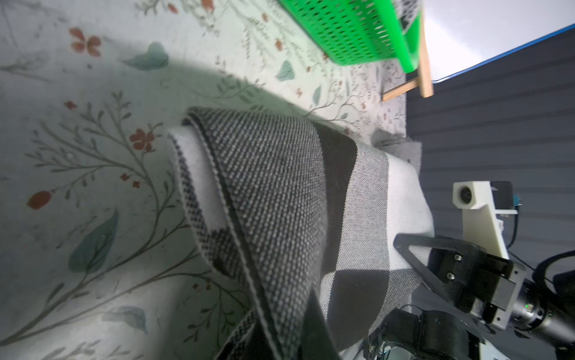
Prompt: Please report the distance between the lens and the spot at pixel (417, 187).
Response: 29.5 cm

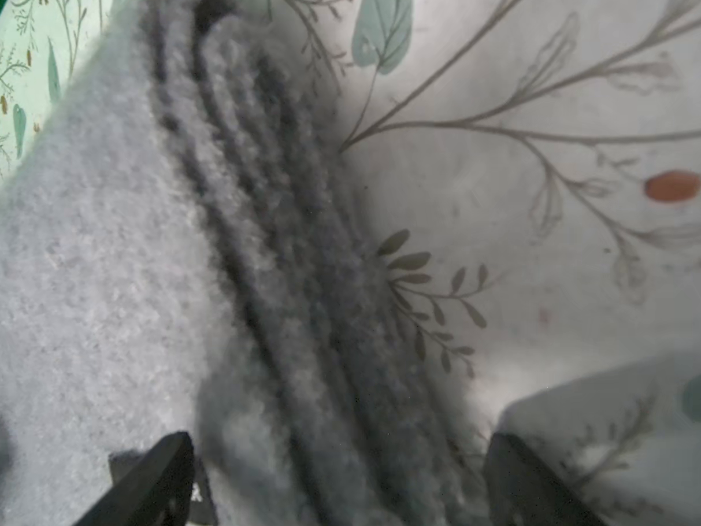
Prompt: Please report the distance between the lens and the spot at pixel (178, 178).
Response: 8.4 cm

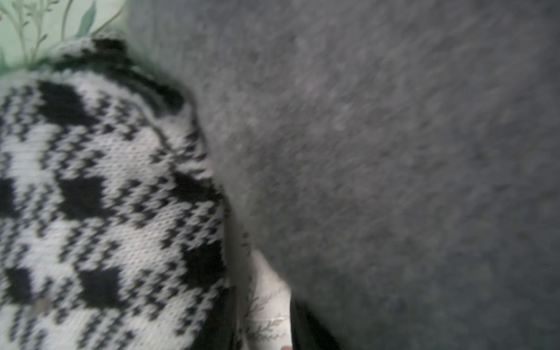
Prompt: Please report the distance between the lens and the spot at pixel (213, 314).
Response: 7.4 cm

